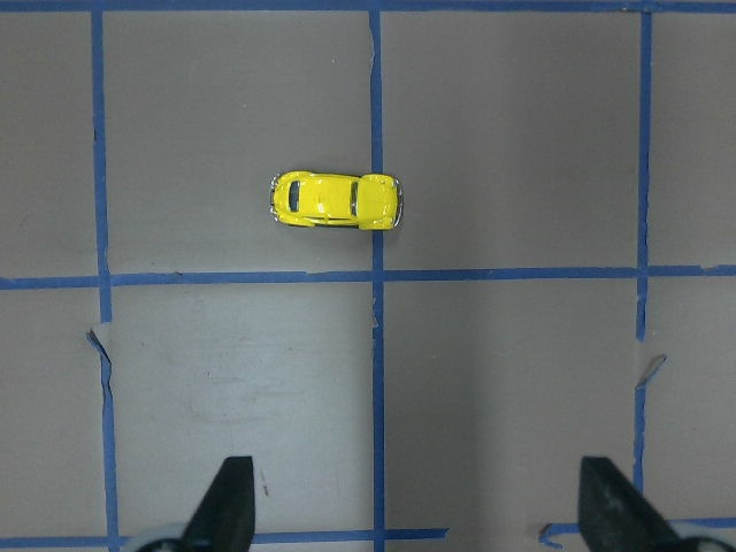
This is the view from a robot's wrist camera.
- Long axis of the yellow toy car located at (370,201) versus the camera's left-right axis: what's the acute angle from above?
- 2 degrees
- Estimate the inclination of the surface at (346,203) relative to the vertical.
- 81 degrees
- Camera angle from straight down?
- 4 degrees
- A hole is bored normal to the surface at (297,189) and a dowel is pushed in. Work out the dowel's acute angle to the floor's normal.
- 19 degrees
